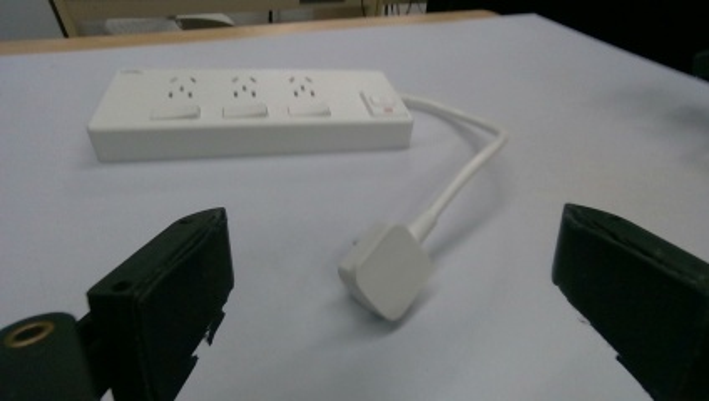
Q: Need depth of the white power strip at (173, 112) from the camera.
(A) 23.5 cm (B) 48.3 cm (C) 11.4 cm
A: (A)
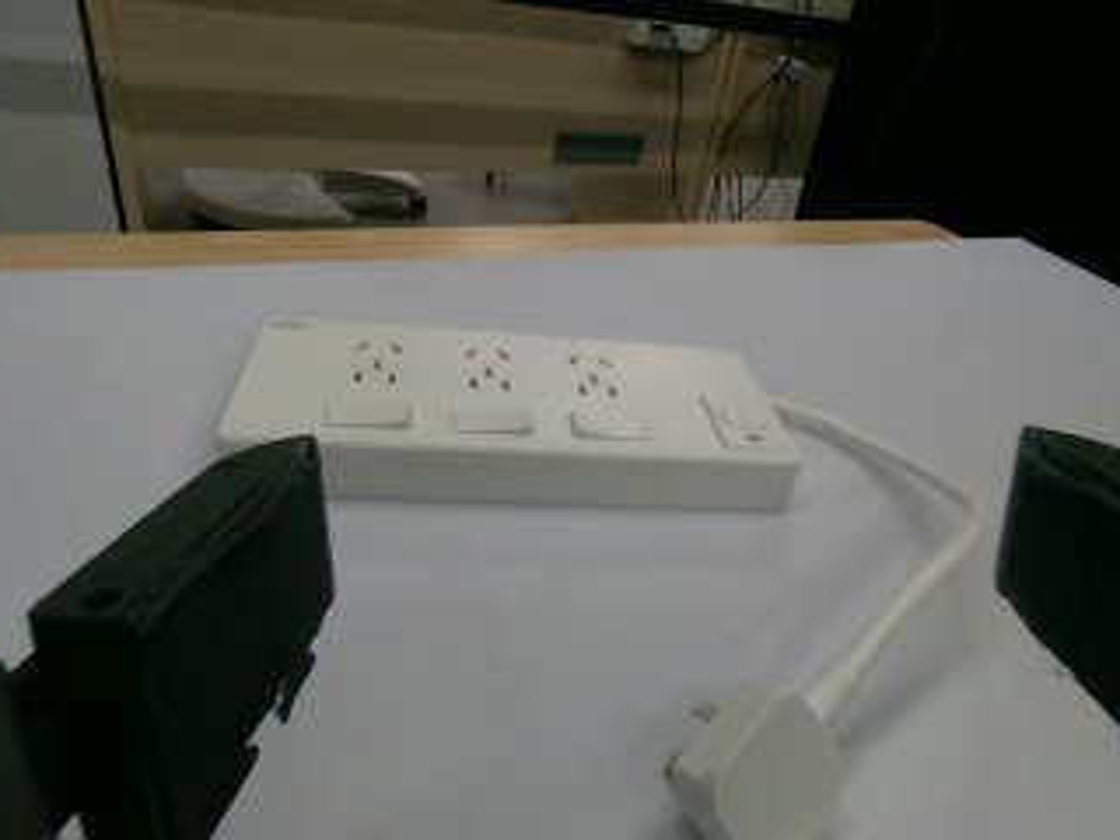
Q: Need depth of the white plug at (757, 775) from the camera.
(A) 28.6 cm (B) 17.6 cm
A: (B)
